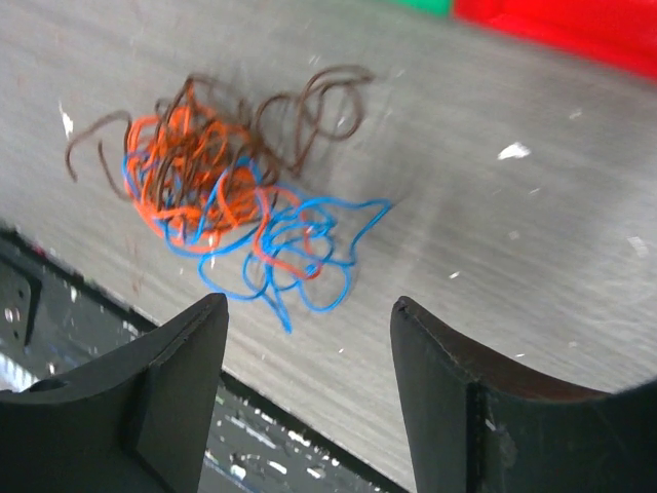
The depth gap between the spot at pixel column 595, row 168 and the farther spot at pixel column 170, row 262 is 4 inches.
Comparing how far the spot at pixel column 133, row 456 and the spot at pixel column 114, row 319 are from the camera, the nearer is the spot at pixel column 133, row 456.
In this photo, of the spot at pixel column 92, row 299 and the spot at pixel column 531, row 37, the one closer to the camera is the spot at pixel column 531, row 37.
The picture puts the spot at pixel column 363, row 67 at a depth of 9 inches.
